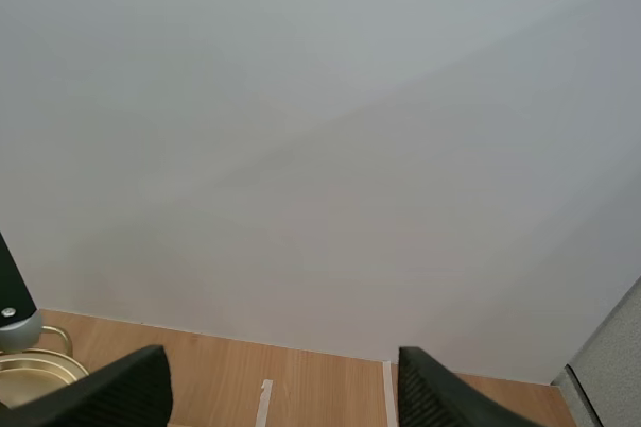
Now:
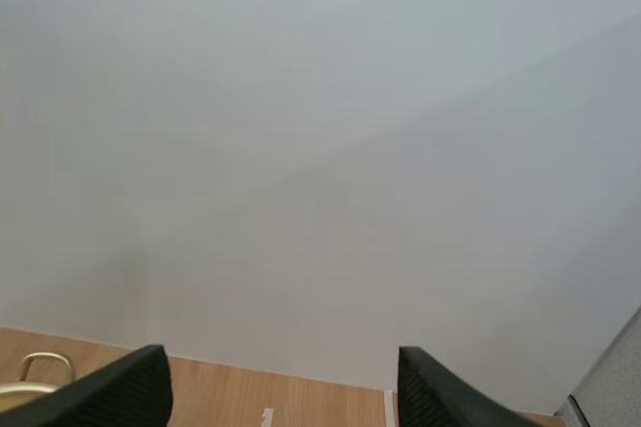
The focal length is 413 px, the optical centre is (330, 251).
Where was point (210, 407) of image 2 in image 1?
[210, 379]
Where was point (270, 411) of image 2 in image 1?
[269, 382]
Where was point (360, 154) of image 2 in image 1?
[357, 120]
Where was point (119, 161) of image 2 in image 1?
[109, 130]
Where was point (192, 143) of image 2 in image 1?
[184, 110]
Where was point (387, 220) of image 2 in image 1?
[386, 189]
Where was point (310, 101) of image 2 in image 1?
[305, 64]
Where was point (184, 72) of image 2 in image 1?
[173, 34]
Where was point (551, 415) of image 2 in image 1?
[547, 385]
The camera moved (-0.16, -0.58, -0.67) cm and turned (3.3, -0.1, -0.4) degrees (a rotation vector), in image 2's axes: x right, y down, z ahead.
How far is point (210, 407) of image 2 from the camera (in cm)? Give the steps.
Match in image 1: (210, 379)
Lens distortion: small
With the camera's turn undone = (210, 379) rotated by (-3.3, 0.1, 0.4) degrees = (207, 405)
Shift in x = 207 - 210 = -3 px, too small to triangulate
Estimated depth: about 51.8 cm
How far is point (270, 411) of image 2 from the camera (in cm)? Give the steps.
Match in image 1: (269, 382)
Lens distortion: small
With the camera's turn undone = (269, 382) rotated by (-3.3, 0.1, 0.4) degrees = (267, 408)
Shift in x = 267 - 270 = -3 px, too small to triangulate
Estimated depth: about 52.8 cm
